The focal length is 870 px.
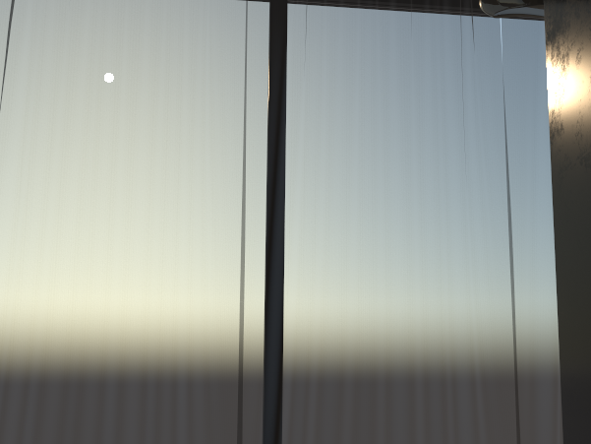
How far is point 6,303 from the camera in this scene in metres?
3.34

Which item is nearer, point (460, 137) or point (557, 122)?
point (557, 122)

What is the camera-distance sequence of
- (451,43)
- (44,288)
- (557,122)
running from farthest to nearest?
(451,43) → (44,288) → (557,122)

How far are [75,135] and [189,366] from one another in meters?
1.00

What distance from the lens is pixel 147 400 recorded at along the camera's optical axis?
130 inches

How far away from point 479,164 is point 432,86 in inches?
15.2

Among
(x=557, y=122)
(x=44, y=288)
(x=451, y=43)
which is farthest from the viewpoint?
(x=451, y=43)

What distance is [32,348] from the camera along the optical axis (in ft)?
10.9

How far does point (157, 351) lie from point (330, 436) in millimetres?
729

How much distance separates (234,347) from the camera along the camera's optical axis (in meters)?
3.35

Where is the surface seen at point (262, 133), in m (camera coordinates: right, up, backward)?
(-0.13, 0.36, -3.50)

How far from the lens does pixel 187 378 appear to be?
327 centimetres

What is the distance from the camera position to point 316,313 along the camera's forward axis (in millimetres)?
3404

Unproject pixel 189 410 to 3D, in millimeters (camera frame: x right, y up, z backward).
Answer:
(-391, -697, -3251)

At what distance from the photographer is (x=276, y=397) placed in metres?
3.28

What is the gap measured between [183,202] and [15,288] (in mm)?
693

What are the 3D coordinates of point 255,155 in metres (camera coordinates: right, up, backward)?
(-0.16, 0.27, -3.49)

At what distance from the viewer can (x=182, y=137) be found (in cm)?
350

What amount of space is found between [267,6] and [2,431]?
6.35 ft

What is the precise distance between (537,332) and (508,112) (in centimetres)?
93

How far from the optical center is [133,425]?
327 cm

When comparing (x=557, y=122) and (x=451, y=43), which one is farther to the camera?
(x=451, y=43)
